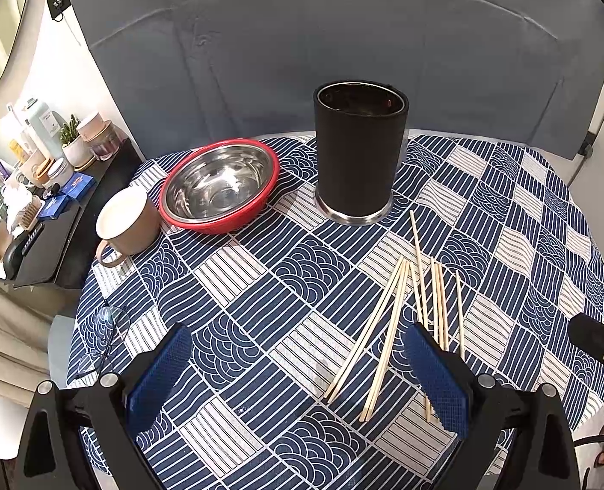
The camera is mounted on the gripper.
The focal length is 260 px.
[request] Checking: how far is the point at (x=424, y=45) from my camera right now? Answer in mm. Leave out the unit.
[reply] 312
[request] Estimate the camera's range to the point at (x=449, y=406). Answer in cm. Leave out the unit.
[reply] 6.4
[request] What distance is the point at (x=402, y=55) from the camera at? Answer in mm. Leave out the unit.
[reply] 335
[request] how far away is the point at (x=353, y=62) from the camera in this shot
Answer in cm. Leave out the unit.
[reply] 35.6
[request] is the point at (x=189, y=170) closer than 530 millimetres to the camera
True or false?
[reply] True.
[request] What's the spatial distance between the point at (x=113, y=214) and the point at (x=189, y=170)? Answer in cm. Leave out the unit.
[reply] 14.2
